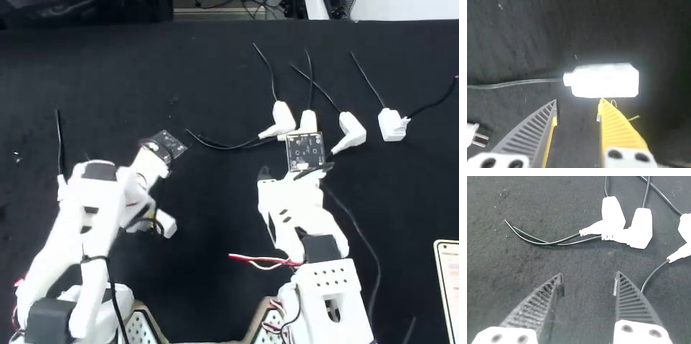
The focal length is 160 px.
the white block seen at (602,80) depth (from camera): 4.8 inches
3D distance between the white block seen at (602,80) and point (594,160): 4.1 inches
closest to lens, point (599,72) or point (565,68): Point (599,72)
